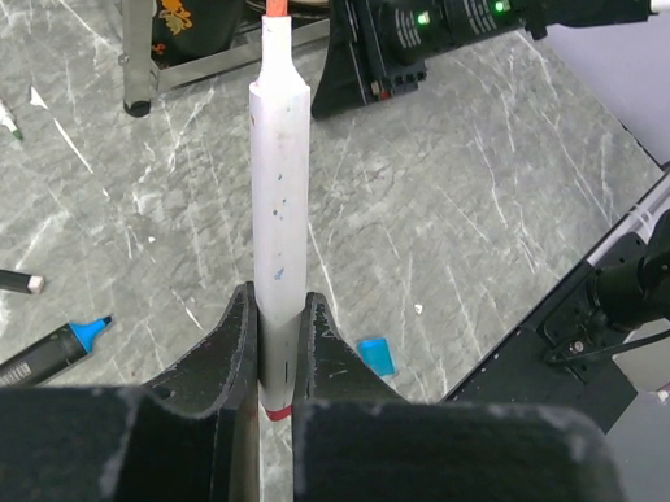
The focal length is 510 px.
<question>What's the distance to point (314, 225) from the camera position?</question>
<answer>The camera sees point (314, 225) at a depth of 47 cm.</answer>
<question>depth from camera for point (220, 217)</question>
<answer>The camera is separated from point (220, 217) by 44 cm.</answer>
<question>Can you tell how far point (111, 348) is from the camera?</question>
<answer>Relative to the camera, point (111, 348) sits at a depth of 37 cm.</answer>
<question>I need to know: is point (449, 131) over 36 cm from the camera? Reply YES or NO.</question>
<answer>YES</answer>
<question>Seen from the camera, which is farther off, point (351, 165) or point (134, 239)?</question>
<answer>Comparing point (134, 239) and point (351, 165), the more distant object is point (351, 165).</answer>
